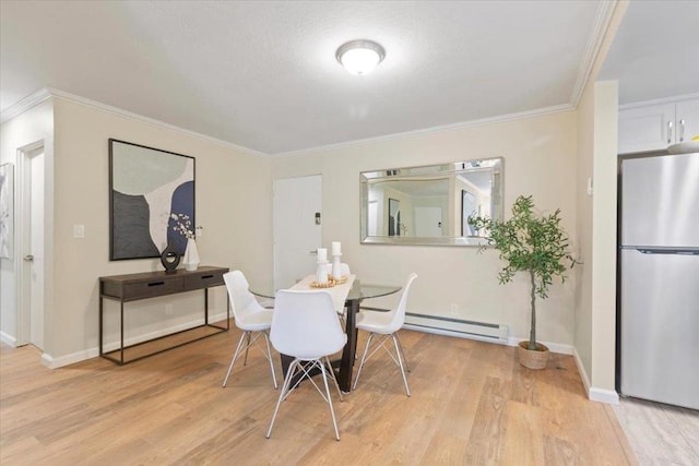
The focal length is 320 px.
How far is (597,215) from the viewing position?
2.24 metres

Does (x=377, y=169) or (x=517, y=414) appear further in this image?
(x=377, y=169)

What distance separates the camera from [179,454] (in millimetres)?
1725

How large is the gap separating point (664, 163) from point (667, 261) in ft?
2.08

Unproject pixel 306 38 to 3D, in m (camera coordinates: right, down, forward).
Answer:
(-0.27, -1.20, 1.99)

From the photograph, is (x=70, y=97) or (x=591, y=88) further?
(x=70, y=97)

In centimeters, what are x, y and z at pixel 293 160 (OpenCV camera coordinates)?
(-83, -107, 479)

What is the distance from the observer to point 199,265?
383 cm

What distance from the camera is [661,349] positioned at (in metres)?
2.10

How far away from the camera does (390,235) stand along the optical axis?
4.02 metres

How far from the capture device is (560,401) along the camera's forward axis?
2252mm

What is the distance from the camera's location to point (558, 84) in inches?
103

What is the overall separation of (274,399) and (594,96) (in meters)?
3.08

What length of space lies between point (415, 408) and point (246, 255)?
3.17 metres

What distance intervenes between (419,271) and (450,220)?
2.25 ft

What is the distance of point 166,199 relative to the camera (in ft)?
11.7

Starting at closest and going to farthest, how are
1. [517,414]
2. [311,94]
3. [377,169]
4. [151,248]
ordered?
[517,414]
[311,94]
[151,248]
[377,169]

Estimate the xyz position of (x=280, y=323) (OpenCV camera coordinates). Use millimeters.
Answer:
(-400, 523, 1870)

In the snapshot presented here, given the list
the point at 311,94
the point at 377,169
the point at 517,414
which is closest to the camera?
the point at 517,414

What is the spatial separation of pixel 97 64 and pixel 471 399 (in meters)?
3.57

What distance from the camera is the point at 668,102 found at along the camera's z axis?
8.03 ft

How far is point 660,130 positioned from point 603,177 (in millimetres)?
800
